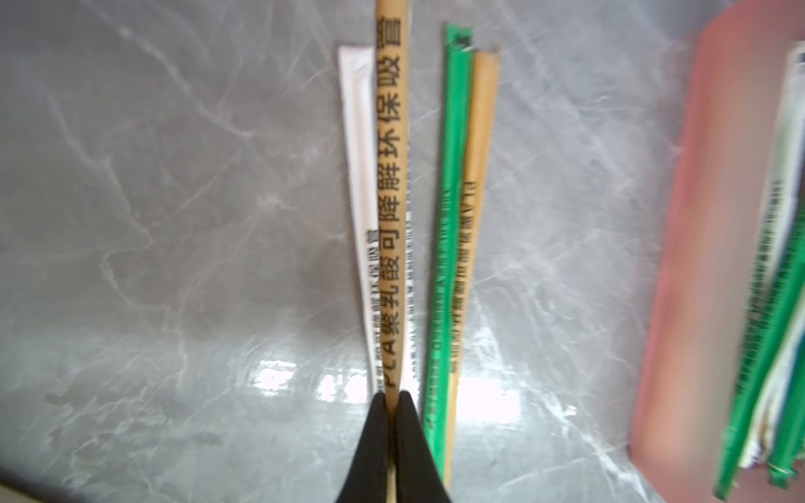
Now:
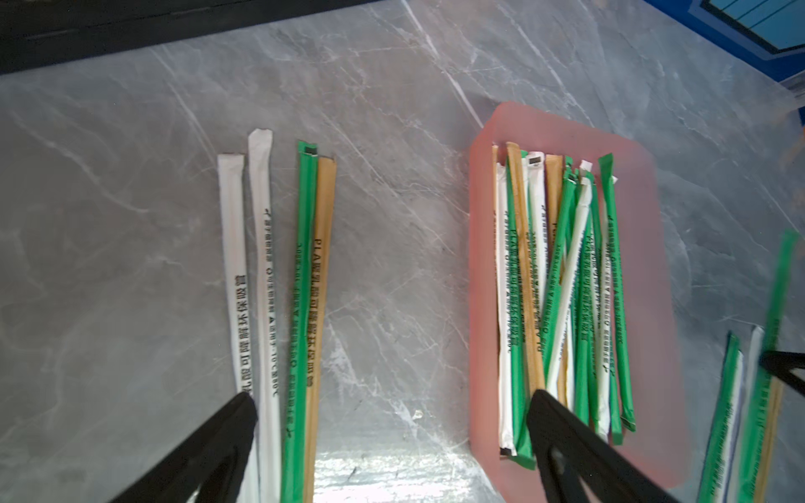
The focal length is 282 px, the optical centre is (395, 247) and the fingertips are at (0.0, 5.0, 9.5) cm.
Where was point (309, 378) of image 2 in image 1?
[452, 363]
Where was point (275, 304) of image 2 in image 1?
[413, 269]
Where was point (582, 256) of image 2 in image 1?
out of view
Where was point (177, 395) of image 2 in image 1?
[304, 367]
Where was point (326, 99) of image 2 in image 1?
out of view
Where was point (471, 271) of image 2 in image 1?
[671, 235]
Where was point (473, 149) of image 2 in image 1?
[711, 40]
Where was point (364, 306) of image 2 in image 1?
[519, 276]
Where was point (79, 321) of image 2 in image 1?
[193, 276]
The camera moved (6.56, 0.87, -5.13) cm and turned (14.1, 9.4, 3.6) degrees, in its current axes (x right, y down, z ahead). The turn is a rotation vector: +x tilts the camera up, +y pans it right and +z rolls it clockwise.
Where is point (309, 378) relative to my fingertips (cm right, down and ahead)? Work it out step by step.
In image 1: (452, 363)
Lens distortion: small
Without the rotation = (452, 363) rotated by (-14.1, -9.4, -3.6) degrees = (420, 448)
Disparity in x = 420 - 309 = 111 px
Pixels from centre = 420 - 395 = 25 px
Depth = (focal length * move right - pixels from centre * move ahead) / disparity = (282 * 6.56 - 25 * (-5.13)) / 111 = (1849.92 - (-128.25)) / 111 = 1978.17 / 111 = 17.8 cm
Right of the camera ≈ -5.4 cm
Down from the camera ≈ 7.7 cm
From the fingertips = (right, down, depth) - fingertips = (-5.4, 7.7, 17.8) - (0.0, 5.0, 9.5) = (-5.4, 2.7, 8.3) cm
Between the fingers? no
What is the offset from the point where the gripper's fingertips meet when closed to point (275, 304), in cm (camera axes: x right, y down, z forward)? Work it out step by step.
In image 1: (413, 269)
Lens distortion: small
Without the rotation = (413, 269) rotated by (-14.1, -9.4, -3.6) degrees = (370, 342)
Disparity in x = 370 - 275 = 95 px
Pixels from centre = 370 - 395 = -25 px
Depth = (focal length * move right - pixels from centre * move ahead) / disparity = (282 * 6.56 - (-25) * (-5.13)) / 95 = (1849.92 - 128.25) / 95 = 1721.67 / 95 = 18.1 cm
Right of the camera ≈ -7.7 cm
Down from the camera ≈ 3.4 cm
From the fingertips = (right, down, depth) - fingertips = (-7.7, 3.4, 18.1) - (0.0, 5.0, 9.5) = (-7.7, -1.6, 8.6) cm
Between the fingers? no
